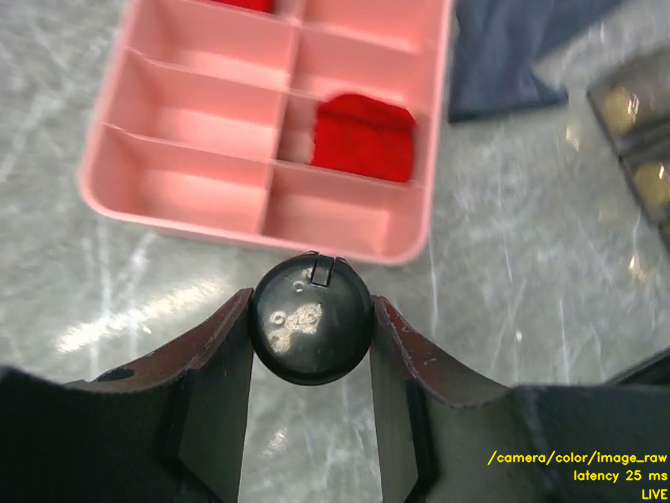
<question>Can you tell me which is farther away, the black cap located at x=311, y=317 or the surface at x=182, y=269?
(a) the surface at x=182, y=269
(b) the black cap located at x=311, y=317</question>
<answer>a</answer>
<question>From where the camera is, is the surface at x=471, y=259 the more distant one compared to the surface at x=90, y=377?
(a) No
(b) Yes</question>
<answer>b</answer>
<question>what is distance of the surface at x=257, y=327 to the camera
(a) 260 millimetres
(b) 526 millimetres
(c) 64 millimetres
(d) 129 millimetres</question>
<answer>d</answer>
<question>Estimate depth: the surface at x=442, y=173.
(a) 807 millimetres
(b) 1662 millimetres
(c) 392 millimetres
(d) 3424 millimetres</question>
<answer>c</answer>
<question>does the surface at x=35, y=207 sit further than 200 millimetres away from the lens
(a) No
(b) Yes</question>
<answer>b</answer>
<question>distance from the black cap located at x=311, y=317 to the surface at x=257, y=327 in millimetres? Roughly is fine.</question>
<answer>17 millimetres.</answer>
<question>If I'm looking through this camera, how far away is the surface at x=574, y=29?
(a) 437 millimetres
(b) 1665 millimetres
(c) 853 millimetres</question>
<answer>a</answer>
